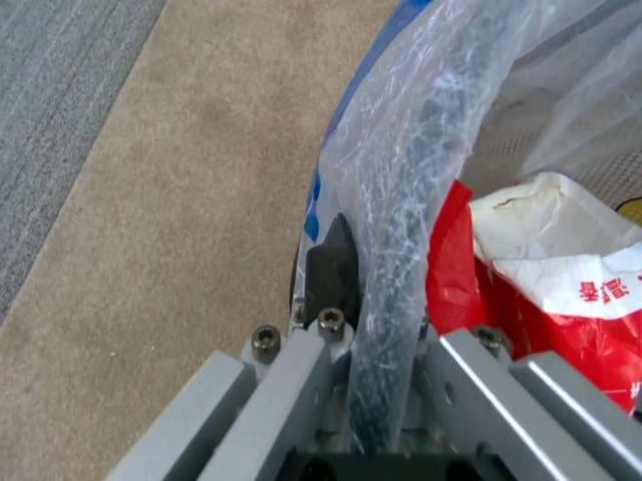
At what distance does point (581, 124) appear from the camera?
15.5 cm

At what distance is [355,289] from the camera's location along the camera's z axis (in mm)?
106

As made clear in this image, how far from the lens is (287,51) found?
0.554 metres

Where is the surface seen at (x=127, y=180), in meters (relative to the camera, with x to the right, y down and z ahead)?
(-0.285, -0.067, 0.478)

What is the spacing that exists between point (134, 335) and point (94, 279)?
0.089 meters

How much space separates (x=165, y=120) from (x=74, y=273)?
212 mm

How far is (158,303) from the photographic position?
0.414 meters

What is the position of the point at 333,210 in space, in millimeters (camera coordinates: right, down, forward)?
(5, -9, 131)

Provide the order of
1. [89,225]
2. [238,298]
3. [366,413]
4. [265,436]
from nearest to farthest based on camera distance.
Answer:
[265,436] → [366,413] → [238,298] → [89,225]

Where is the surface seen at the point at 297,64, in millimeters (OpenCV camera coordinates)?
(-39, -222, 544)

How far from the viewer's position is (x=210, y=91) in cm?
53.0

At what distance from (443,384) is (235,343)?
0.345m

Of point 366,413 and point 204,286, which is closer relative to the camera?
point 366,413

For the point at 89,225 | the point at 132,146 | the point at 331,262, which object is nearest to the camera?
the point at 331,262

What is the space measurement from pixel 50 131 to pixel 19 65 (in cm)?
15.0

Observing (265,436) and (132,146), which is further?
(132,146)

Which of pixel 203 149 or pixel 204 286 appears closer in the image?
pixel 204 286

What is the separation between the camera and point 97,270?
1.416 feet

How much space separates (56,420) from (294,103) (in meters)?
0.440

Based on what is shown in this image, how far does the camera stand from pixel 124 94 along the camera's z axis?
534mm

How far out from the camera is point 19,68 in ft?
1.851

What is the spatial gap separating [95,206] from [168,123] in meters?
0.140

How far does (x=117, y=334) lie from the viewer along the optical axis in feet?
1.319
